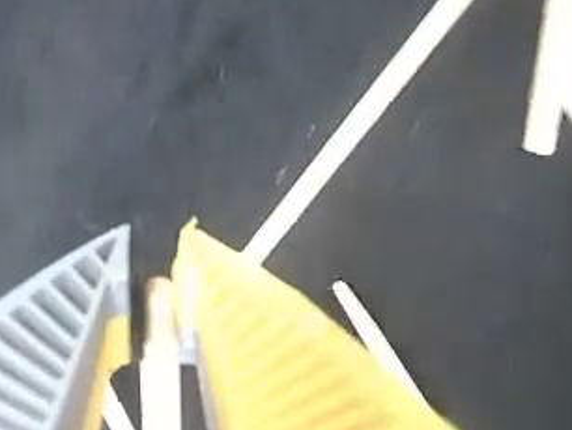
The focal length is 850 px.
- farther from camera (pixel (12, 421) vs pixel (114, 85)): pixel (114, 85)
- spatial distance pixel (143, 116) to pixel (557, 161) (centimeters): 11
- distance from camera to pixel (561, 290) (centimeters): 25
- depth reading for pixel (367, 189) (centimeters): 24
